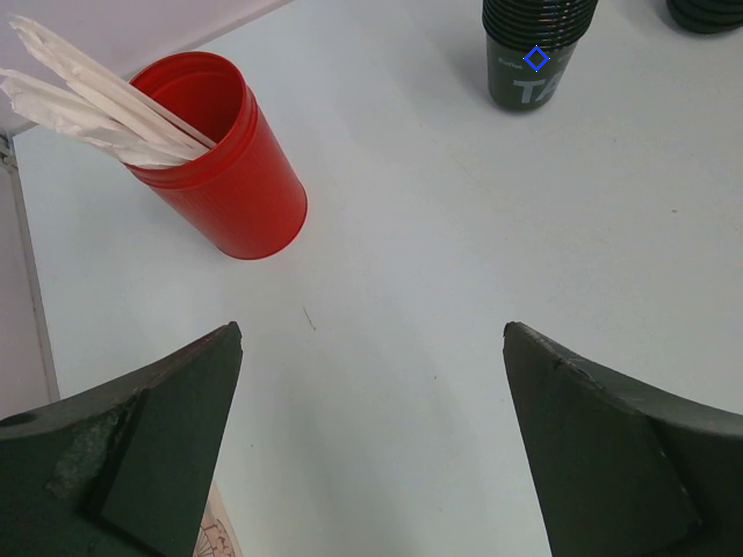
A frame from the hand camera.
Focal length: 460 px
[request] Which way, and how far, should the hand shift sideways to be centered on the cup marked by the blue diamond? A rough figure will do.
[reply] It's 14 centimetres right.
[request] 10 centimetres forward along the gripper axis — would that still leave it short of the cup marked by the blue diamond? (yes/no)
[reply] yes
